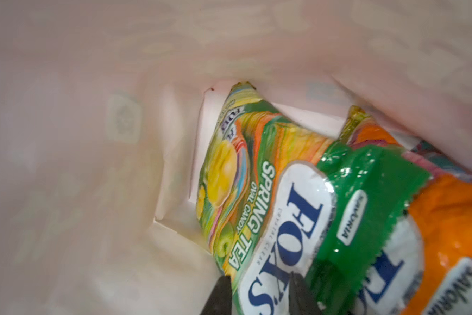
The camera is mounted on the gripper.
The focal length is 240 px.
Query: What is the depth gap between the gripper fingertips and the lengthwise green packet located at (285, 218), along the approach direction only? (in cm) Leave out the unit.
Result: 3.7
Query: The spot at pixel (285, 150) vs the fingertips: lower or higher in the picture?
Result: higher
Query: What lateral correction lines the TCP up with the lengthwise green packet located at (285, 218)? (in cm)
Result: right: 1.5
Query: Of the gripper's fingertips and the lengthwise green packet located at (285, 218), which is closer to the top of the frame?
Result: the lengthwise green packet located at (285, 218)
